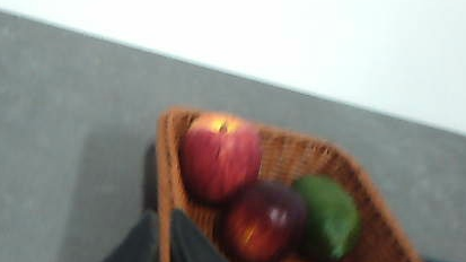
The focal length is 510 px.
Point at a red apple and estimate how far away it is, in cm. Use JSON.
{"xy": [222, 156], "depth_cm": 41.3}
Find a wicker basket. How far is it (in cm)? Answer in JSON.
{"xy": [381, 250], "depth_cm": 39.3}
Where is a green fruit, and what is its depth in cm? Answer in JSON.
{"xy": [327, 218], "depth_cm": 39.6}
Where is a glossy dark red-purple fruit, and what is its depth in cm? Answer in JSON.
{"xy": [260, 221], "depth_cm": 36.9}
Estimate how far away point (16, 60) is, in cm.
61.6
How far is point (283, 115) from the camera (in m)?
0.70
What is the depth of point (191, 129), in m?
0.44
